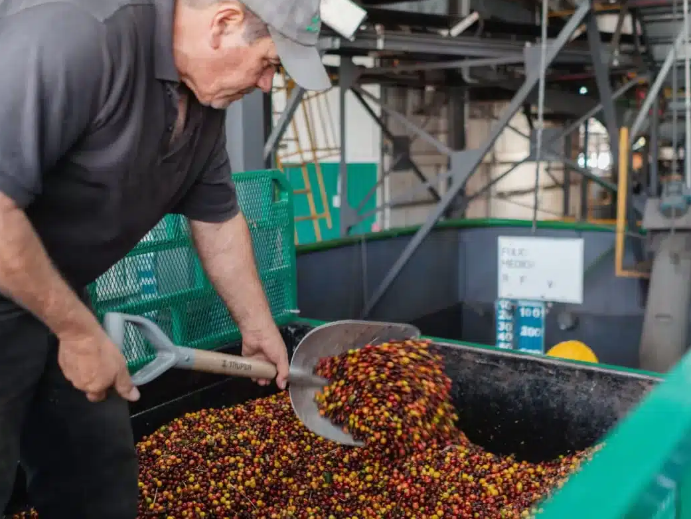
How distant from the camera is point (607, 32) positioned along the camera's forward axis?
416 inches

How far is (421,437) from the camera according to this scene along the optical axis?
127 inches

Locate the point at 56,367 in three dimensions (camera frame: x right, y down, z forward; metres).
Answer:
(-0.74, 0.28, 2.00)

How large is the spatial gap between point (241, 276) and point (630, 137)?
5007mm

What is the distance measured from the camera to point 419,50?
21.4 ft

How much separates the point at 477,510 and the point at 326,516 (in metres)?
0.57

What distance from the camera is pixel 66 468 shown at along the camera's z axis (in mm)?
2077

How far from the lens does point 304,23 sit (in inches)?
70.1

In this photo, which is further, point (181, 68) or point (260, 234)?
point (260, 234)

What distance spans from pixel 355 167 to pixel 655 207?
6.74 metres

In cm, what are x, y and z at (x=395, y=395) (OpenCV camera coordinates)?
(20, 54, 318)

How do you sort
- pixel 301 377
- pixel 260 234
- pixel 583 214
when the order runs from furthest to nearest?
pixel 583 214
pixel 260 234
pixel 301 377

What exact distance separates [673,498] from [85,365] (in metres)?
1.35

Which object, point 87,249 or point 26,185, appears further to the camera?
point 87,249

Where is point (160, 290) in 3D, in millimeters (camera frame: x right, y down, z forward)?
(-832, 137, 3530)

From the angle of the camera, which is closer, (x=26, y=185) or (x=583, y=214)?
(x=26, y=185)

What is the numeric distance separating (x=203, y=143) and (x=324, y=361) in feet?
4.62

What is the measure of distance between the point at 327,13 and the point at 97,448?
4125 millimetres

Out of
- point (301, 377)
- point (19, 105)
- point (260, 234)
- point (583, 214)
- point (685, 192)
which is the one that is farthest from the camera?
point (583, 214)

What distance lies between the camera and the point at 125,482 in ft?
7.08

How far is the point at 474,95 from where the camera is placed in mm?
11950

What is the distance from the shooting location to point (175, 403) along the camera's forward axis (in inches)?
144

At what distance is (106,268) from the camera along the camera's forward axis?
2.03 meters
